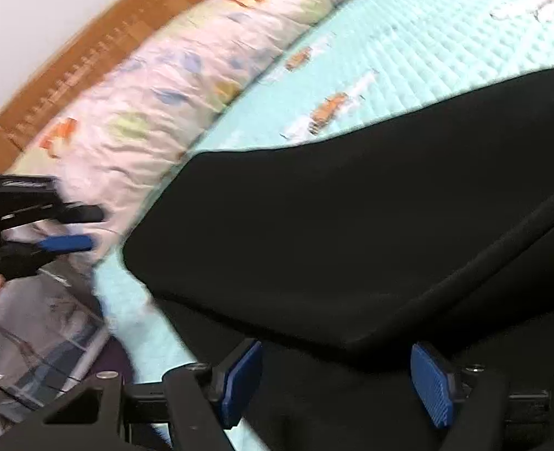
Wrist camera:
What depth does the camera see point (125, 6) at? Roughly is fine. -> Roughly 1.23 m.
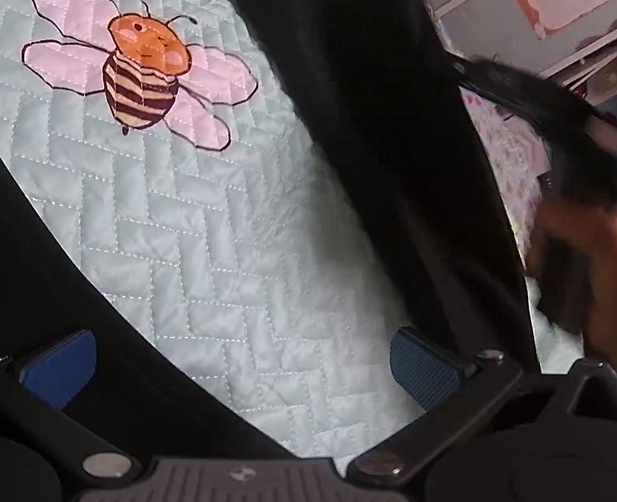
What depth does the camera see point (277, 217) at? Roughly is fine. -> Roughly 0.24 m.
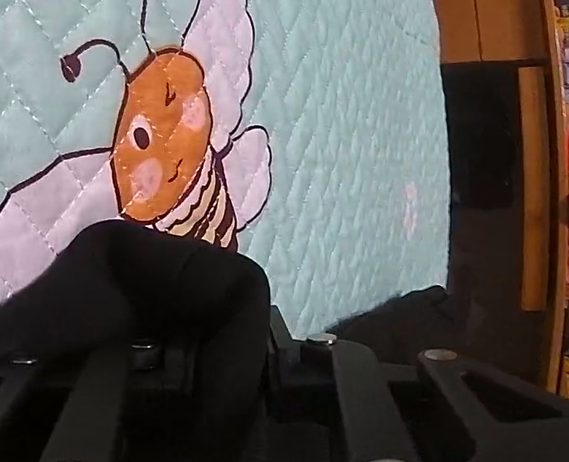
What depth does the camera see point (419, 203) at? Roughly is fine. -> Roughly 0.48 m.
